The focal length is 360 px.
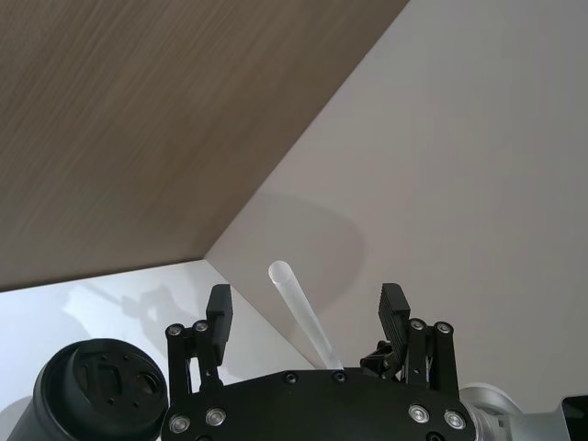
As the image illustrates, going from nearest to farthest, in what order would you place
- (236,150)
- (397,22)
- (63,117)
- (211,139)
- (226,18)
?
1. (63,117)
2. (226,18)
3. (211,139)
4. (236,150)
5. (397,22)

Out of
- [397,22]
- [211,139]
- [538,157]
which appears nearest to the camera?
[211,139]

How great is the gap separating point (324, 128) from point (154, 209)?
14.72 inches

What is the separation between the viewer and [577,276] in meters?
0.593

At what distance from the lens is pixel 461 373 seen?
652mm

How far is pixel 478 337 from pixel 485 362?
0.046 metres

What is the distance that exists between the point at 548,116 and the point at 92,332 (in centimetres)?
74.7

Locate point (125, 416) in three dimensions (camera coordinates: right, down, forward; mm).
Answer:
(-105, 121, 224)

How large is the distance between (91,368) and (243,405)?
0.172 meters

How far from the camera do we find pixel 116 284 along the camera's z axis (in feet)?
1.667

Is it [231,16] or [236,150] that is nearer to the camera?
[231,16]

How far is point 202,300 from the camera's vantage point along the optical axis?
2.091 ft

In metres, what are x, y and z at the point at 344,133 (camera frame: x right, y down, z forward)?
(0.101, -0.172, 0.702)

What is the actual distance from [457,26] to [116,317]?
0.722 meters

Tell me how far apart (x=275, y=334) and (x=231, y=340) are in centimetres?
15.3

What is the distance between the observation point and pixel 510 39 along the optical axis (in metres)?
0.612

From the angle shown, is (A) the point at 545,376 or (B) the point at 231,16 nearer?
(B) the point at 231,16

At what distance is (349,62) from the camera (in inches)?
25.81

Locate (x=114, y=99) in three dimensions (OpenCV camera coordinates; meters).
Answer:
(-0.154, -0.106, 0.310)

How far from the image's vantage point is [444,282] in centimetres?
65.7

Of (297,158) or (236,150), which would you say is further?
(297,158)

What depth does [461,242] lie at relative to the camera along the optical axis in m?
0.646

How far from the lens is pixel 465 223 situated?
25.33 inches
